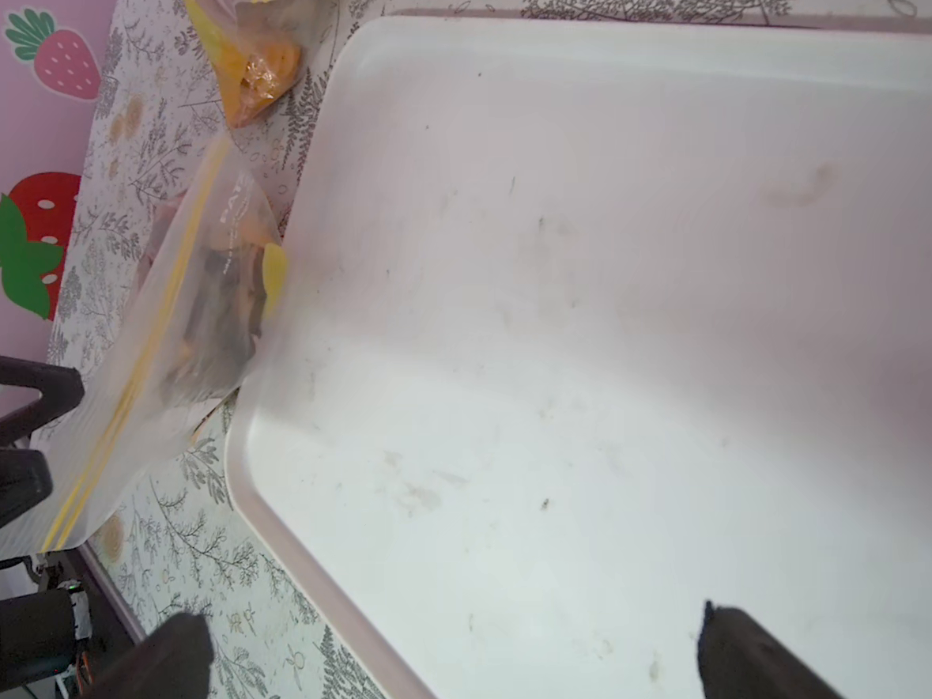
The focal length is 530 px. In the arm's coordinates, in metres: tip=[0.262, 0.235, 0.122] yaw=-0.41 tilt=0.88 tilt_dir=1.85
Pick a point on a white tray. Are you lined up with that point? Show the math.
White tray: at (755, 319)
Spot straight below the gripper: (650, 553)
Offset right in the image ≈ 0.038 m
Offset up in the image ≈ 0.071 m
Image right, in the arm's axes = (cos(yaw), sin(yaw)) = (cos(-0.41), sin(-0.41)) = (0.917, -0.399)
Image up, in the arm's axes = (-sin(yaw), cos(yaw)) = (0.399, 0.917)
Move = offset right × image right + offset up × image up = 0.038 × (0.917, -0.399) + 0.071 × (0.399, 0.917) = (0.063, 0.050) m
Target = tip + move = (0.262, 0.235) + (0.063, 0.050) = (0.325, 0.285) m
Length of the move = √(0.063² + 0.050²) = 0.080 m
Lined up (within 0.02 m)? 0.080 ≥ 0.02, so no
